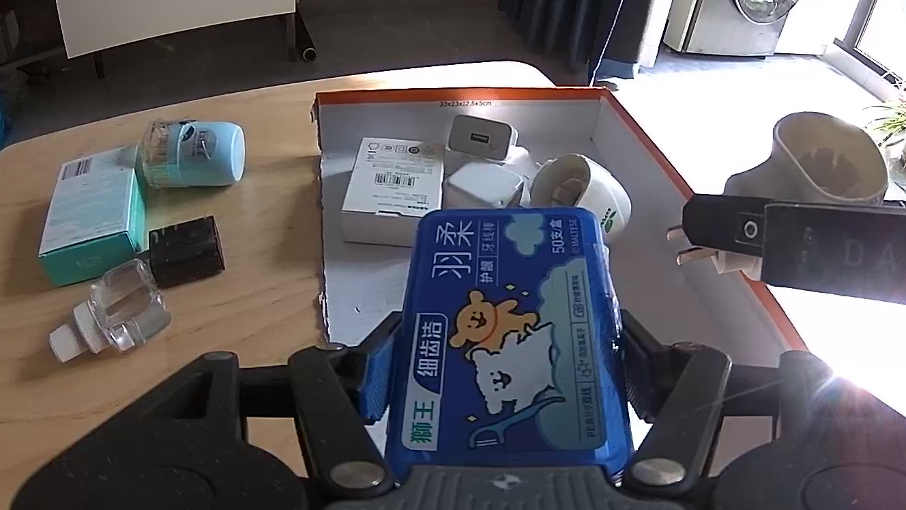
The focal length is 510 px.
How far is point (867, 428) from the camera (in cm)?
6.1
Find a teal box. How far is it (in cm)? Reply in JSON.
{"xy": [97, 228], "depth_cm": 22.8}
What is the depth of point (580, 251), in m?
0.14
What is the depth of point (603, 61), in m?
1.33
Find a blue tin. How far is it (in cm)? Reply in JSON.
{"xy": [506, 373], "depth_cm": 11.3}
